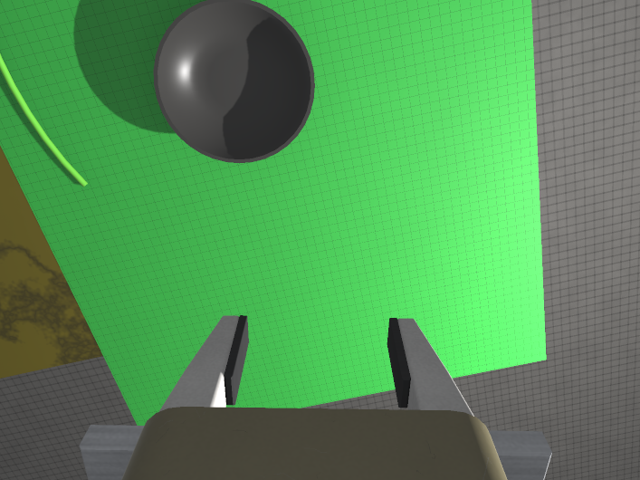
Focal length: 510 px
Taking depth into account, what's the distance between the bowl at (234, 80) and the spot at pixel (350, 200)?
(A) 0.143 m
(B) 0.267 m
(A)
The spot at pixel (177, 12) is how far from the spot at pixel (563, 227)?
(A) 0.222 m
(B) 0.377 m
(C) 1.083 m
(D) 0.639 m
(C)
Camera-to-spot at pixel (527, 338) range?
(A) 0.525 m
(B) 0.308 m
(A)
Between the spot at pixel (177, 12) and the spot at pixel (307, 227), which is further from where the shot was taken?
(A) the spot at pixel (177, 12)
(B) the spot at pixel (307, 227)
(B)
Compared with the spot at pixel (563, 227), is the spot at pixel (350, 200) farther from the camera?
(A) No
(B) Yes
(A)
